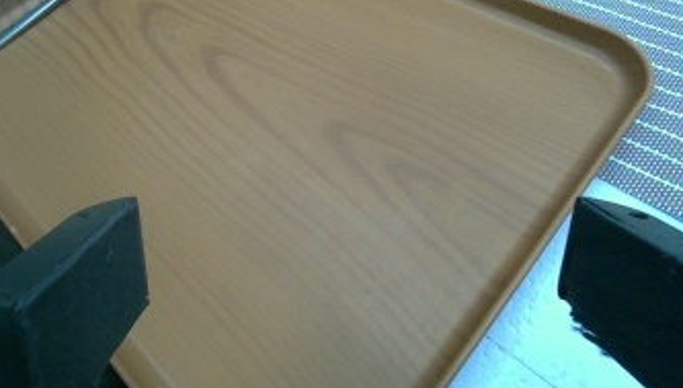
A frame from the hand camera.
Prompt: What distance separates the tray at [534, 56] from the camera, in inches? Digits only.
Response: 9.3

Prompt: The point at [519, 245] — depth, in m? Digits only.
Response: 0.188

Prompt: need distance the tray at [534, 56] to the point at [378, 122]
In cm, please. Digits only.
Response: 8.9

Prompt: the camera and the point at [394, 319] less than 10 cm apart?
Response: no

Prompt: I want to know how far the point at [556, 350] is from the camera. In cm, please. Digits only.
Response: 17.1

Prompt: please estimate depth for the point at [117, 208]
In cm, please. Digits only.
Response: 8.1

